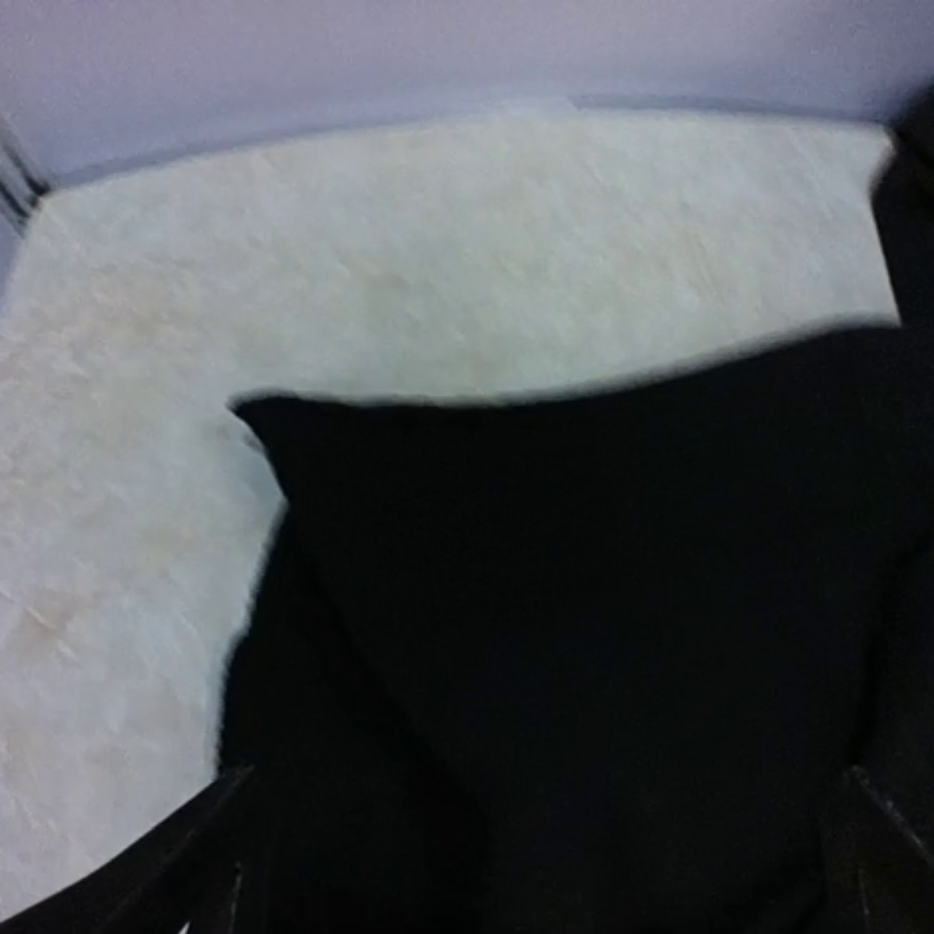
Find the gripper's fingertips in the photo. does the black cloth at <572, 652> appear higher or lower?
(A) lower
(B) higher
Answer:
B
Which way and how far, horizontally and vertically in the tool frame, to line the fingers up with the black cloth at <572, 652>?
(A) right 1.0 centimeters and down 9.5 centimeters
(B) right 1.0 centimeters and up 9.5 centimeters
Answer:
A
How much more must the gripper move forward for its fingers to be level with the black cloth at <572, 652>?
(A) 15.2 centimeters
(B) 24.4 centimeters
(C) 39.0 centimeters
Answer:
A
